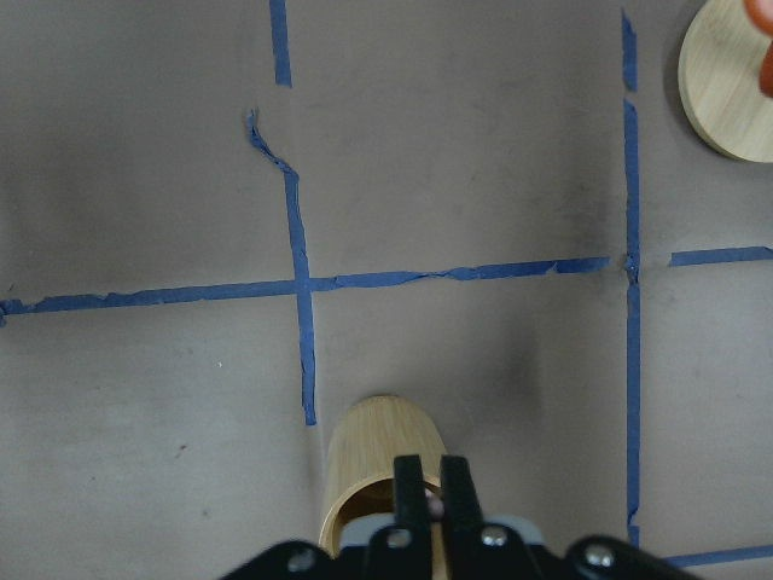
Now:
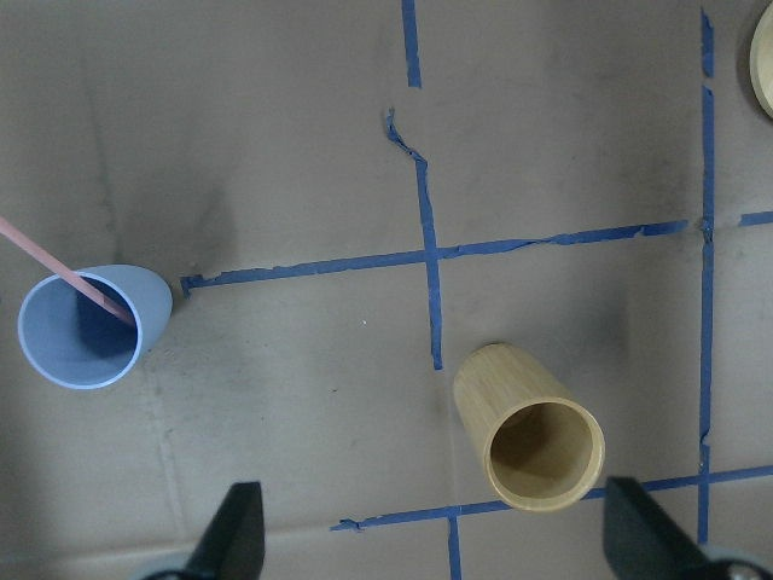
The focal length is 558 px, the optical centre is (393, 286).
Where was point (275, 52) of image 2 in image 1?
[117, 37]
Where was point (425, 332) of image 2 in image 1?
[295, 380]
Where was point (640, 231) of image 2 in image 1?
[553, 267]
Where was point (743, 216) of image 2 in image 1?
[673, 255]
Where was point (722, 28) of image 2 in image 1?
[647, 35]
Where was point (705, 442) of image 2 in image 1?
[634, 523]
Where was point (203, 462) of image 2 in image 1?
[18, 530]
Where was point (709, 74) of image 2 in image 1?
[632, 87]
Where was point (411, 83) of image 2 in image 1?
[279, 81]
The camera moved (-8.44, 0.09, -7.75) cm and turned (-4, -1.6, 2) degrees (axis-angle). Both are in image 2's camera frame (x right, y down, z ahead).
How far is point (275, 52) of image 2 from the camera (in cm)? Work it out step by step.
Match in image 1: (117, 37)
Lens distortion: small
Without the rotation = (117, 37) rotated by (4, 1.6, -2) degrees = (118, 2)
Shift in x = 118 − 275 = -157 px
Pixels from centre = 118 − 393 = -275 px
Depth = (focal length × move right − pixels from centre × move ahead) ÷ shift = (558 × (-8.44) − (-275) × (-7.75)) ÷ (-157) = (-4709.52 − 2131.25) ÷ (-157) = -6840.77 ÷ (-157) = 43.6 cm
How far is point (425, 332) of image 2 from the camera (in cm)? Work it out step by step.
Match in image 1: (295, 380)
Lens distortion: small
Without the rotation = (295, 380) rotated by (4, 1.6, -2) degrees = (314, 343)
Shift in x = 314 − 425 = -111 px
Pixels from centre = 314 − 393 = -79 px
Depth = (focal length × move right − pixels from centre × move ahead) ÷ shift = (558 × (-8.44) − (-79) × (-7.75)) ÷ (-111) = (-4709.52 − 612.25) ÷ (-111) = -5321.77 ÷ (-111) = 47.9 cm
